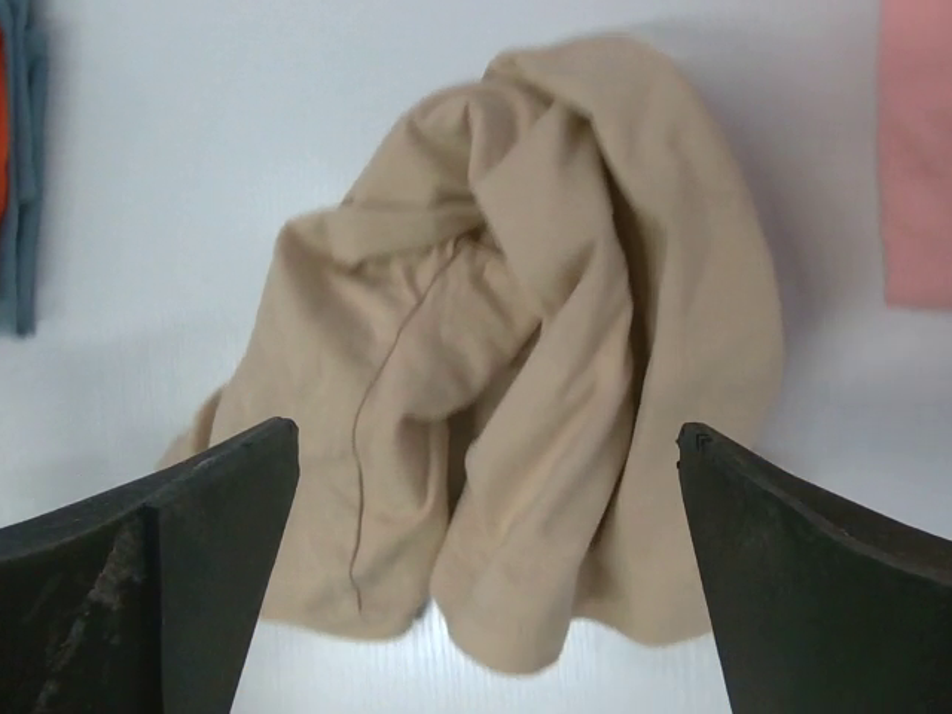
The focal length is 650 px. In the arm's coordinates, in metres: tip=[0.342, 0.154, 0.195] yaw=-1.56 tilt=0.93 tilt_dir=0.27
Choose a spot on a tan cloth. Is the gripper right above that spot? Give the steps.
Tan cloth: at (527, 281)
Spot straight below the gripper: (592, 406)
Gap right in the image ≈ -0.031 m
Gap up in the image ≈ 0.052 m
Image right, in the arm's axes = (cos(yaw), sin(yaw)) = (cos(-1.56), sin(-1.56)) = (0.011, -1.000)
Image up, in the arm's axes = (-sin(yaw), cos(yaw)) = (1.000, 0.011)
Move = gap right * image right + gap up * image up = -0.031 * (0.011, -1.000) + 0.052 * (1.000, 0.011) = (0.052, 0.032) m
Goal = tip + move = (0.342, 0.154) + (0.052, 0.032) = (0.394, 0.186) m
Length of the move = sqrt(0.052^2 + 0.032^2) = 0.061 m
Lined up (within 0.02 m)? 0.061 >= 0.02, so no
